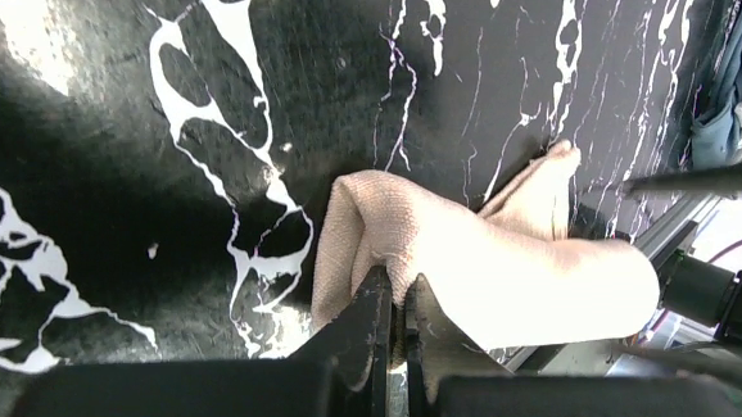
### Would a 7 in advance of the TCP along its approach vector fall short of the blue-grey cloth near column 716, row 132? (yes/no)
yes

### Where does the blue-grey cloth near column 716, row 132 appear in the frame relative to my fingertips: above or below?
above

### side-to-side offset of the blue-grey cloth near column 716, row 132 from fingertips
right: 268 mm

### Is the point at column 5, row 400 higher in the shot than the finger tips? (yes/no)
no

